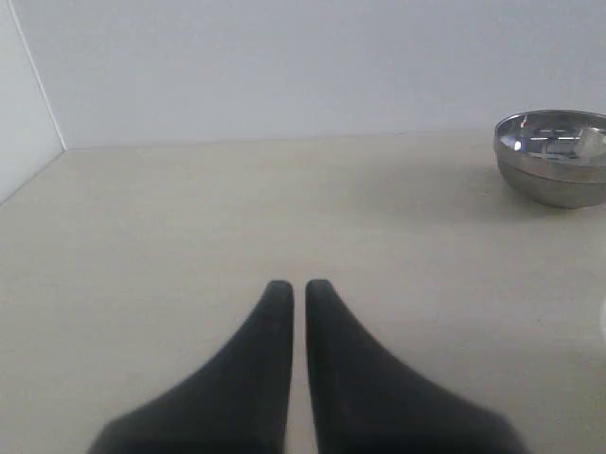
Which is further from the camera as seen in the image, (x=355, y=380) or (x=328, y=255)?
(x=328, y=255)

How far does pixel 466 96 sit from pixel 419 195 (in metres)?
0.21

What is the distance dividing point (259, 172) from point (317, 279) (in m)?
0.24

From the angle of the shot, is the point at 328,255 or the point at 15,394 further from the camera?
the point at 328,255

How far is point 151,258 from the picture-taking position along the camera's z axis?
473 mm

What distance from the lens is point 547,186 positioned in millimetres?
461

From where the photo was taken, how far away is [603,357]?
12.80 inches

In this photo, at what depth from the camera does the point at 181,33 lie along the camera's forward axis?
2.076 feet

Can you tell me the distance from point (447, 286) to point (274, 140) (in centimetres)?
39.6

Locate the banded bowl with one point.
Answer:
(552,157)

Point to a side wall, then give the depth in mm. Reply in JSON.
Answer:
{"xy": [24, 123], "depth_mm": 659}

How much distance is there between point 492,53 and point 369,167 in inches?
8.78

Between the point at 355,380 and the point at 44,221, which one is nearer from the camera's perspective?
the point at 355,380

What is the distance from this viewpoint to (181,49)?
64.6 centimetres

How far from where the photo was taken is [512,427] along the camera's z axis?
291 millimetres

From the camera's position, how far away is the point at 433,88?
65.3 centimetres

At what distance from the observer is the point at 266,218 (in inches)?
20.38

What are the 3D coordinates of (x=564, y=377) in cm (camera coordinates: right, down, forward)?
(17.6, 11.5, 31.5)

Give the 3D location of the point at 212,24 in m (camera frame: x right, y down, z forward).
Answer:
(-0.118, -0.242, 0.623)
